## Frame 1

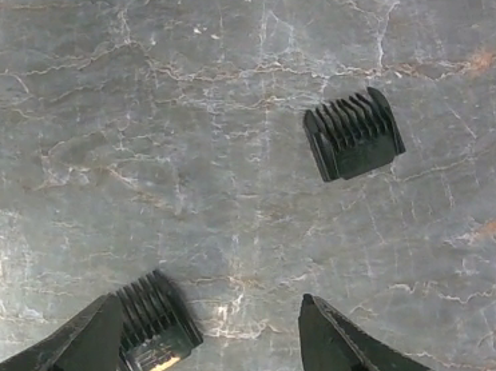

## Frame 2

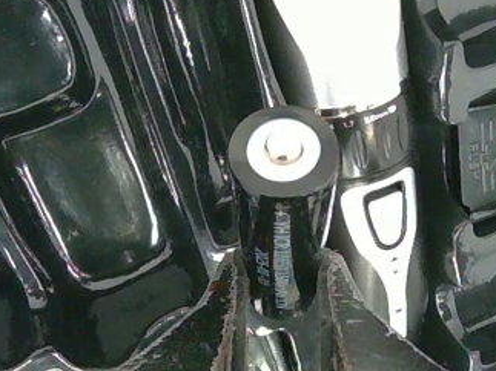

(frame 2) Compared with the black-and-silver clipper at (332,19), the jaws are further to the left in the image.
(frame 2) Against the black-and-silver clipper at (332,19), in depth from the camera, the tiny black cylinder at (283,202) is closer.
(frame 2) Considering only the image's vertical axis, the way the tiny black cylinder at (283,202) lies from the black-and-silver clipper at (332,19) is down.
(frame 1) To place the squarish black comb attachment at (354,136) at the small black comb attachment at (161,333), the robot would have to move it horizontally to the left in the image.
